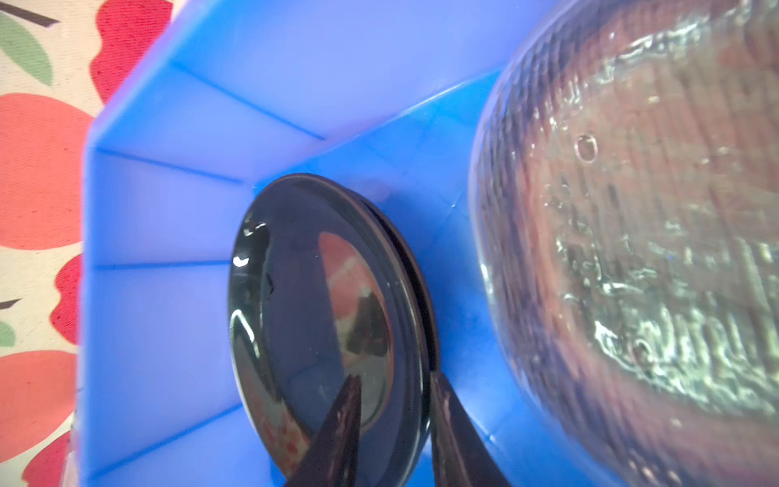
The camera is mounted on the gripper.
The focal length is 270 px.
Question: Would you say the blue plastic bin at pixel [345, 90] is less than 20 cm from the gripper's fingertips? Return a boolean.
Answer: true

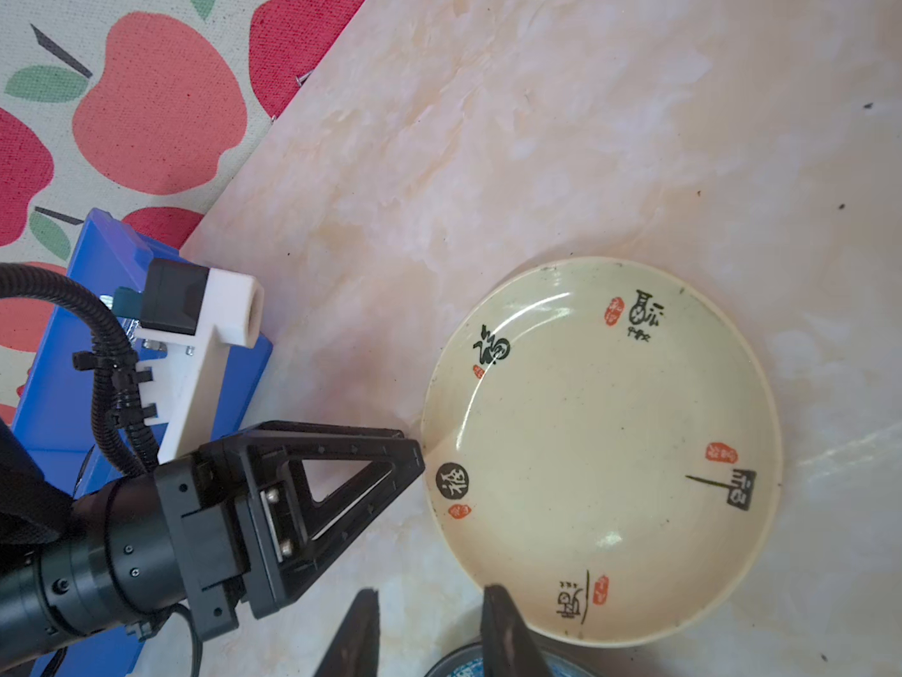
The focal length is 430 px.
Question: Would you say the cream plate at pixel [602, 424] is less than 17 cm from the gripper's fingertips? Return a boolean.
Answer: true

